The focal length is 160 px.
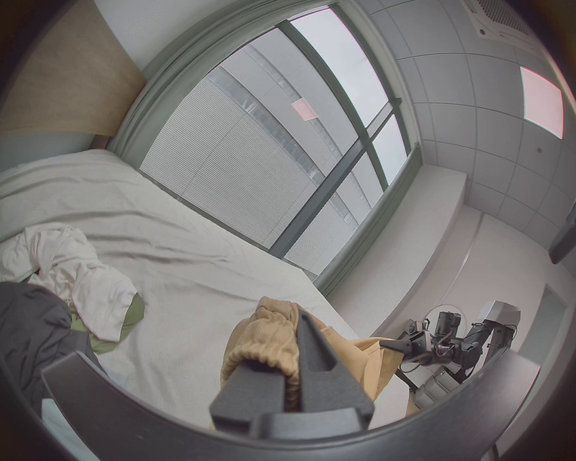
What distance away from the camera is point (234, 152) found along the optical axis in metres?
1.05

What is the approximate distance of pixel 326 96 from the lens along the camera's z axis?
3.820 feet

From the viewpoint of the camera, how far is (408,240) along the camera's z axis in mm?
1702

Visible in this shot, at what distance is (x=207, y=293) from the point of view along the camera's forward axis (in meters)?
0.44

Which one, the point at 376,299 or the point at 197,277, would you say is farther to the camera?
the point at 376,299

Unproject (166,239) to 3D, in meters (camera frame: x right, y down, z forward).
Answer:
(-0.451, 0.033, 0.488)

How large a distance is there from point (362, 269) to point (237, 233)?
1633 millimetres

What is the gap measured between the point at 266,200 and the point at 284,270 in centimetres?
61.9

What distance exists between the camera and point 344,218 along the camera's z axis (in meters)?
1.74

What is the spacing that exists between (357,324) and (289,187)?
1774mm

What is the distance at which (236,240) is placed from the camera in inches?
42.33

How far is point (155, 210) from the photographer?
57.1 cm

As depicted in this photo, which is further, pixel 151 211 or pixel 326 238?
pixel 326 238

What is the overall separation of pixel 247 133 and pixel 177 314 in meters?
1.19

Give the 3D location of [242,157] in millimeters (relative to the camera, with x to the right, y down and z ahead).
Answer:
(-341, -557, 1095)

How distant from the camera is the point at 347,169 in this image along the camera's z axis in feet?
4.74

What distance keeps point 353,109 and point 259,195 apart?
1.32m

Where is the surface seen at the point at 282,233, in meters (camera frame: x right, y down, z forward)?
(-0.049, 0.032, 1.558)

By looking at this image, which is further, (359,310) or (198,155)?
(359,310)

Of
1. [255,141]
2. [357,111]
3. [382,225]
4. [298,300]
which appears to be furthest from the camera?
[382,225]

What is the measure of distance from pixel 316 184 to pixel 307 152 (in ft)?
1.10

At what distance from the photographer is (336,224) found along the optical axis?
1.71 meters

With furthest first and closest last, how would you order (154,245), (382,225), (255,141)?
1. (382,225)
2. (255,141)
3. (154,245)
